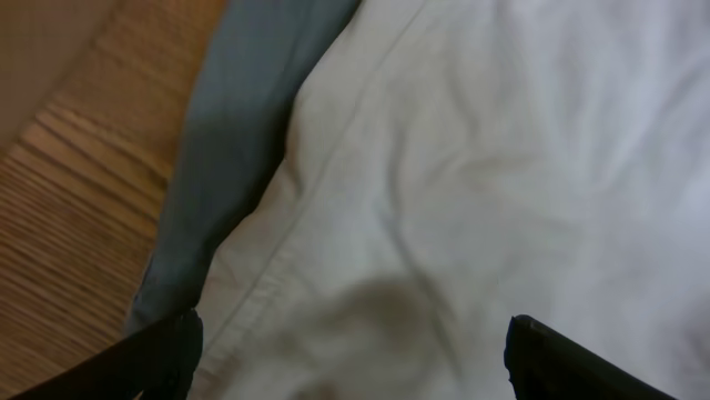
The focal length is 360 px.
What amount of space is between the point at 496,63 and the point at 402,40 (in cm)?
3.9

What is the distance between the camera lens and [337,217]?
13.2 centimetres

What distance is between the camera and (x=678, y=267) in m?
0.153

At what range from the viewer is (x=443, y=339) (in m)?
0.127

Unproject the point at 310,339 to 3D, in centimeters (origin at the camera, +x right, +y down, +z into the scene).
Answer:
(-1.7, 5.1, 13.3)

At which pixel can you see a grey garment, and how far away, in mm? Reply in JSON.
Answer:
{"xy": [232, 122], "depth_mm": 149}

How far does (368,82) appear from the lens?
136 millimetres

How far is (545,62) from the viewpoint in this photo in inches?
5.81

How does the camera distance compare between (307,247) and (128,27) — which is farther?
(128,27)

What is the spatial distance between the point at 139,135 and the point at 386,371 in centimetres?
17.1

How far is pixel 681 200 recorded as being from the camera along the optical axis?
0.156 m

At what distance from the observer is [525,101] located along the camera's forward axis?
0.146 meters

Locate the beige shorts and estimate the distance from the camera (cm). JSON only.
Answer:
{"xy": [500, 167], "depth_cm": 14.1}

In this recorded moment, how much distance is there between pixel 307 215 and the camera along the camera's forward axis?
0.132m

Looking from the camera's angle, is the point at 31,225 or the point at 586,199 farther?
the point at 31,225

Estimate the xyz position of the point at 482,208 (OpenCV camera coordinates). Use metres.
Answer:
(0.047, 0.003, 0.136)

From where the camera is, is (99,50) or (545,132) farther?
(99,50)

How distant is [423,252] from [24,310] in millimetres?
197

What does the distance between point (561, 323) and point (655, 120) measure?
10.0 cm
